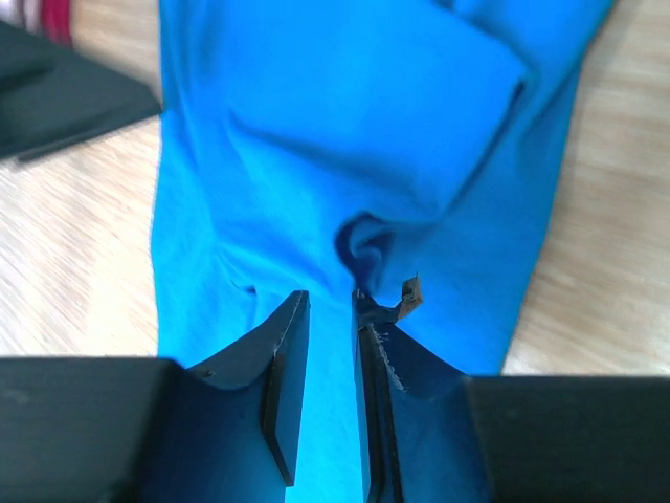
Q: does the gripper need to shift right to line up with the blue cloth at 392,131
Answer yes or no.
A: Yes
Q: how far forward along the tool axis is the blue cloth at 392,131 relative to the finger tips
Reply in plain English.
A: The blue cloth at 392,131 is 56 millimetres ahead.
